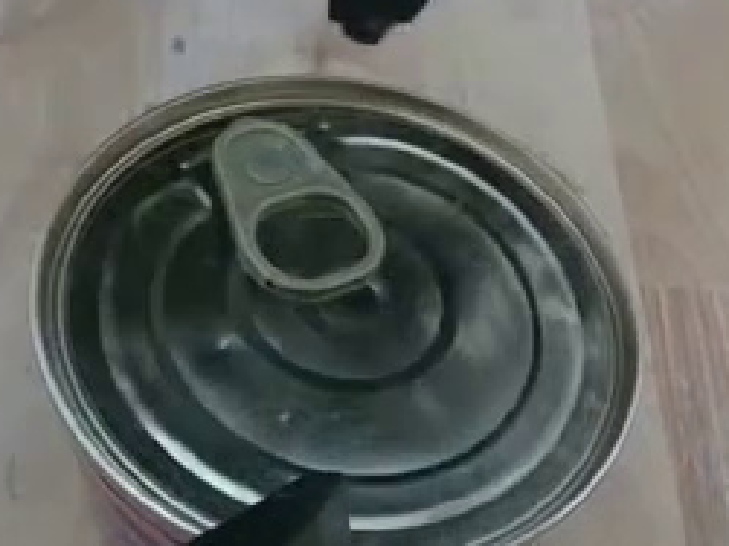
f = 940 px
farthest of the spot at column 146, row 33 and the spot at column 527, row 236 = the spot at column 146, row 33
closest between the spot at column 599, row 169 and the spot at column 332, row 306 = the spot at column 332, row 306
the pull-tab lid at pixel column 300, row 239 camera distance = 0.139 m
